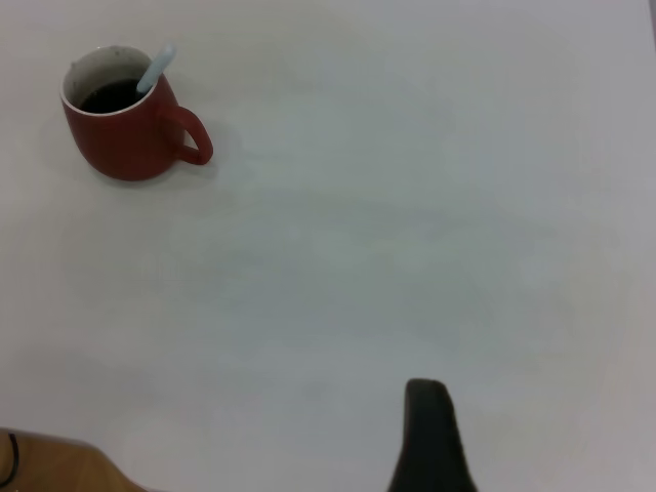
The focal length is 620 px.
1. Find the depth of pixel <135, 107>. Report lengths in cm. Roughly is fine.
About 49 centimetres from the camera.
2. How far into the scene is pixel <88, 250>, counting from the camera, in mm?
531 millimetres or so.
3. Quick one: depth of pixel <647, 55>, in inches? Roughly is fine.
The camera is 26 inches from pixel <647, 55>.
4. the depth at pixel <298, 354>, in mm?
Maybe 487 millimetres.
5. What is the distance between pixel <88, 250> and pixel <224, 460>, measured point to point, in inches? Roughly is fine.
8 inches or so.
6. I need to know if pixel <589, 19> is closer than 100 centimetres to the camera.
Yep
